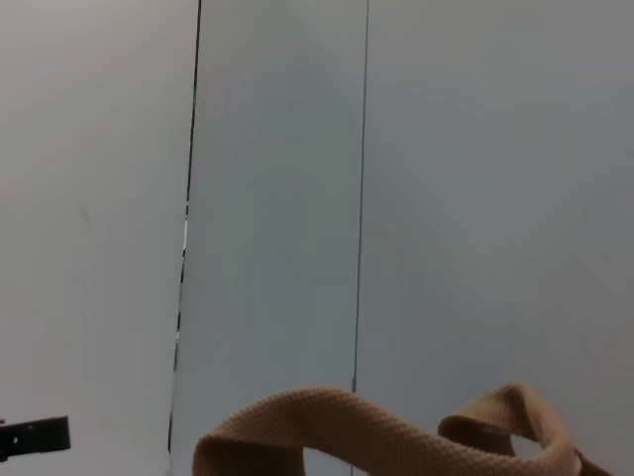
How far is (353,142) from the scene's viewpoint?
74.5cm

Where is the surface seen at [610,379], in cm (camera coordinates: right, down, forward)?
(23.7, 11.6, 50.1)

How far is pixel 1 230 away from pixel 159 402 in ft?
1.163

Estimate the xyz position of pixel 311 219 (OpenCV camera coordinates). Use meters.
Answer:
(-0.016, -0.026, 0.787)

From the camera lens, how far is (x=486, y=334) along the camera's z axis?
584 mm

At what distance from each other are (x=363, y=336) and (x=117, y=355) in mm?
431

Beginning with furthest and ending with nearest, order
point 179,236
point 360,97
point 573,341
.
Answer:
point 179,236
point 360,97
point 573,341

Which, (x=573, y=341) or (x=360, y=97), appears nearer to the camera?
(x=573, y=341)

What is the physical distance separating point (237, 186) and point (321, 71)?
225 millimetres

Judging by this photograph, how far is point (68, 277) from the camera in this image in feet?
2.893

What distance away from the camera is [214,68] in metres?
0.996

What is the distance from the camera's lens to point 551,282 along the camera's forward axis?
0.546 meters

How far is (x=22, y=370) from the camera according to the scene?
0.838 meters

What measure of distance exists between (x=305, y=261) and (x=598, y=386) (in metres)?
0.390

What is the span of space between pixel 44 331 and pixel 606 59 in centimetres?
77.8

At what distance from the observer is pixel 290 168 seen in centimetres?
82.8

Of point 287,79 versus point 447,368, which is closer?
point 447,368

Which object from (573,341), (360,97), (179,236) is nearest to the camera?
(573,341)

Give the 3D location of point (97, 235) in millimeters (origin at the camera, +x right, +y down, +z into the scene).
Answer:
(-341, -6, 911)

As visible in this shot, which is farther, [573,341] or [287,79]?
[287,79]

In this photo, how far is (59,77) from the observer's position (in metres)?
0.882

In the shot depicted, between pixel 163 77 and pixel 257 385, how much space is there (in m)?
0.521

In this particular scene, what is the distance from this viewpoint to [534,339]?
1.804ft
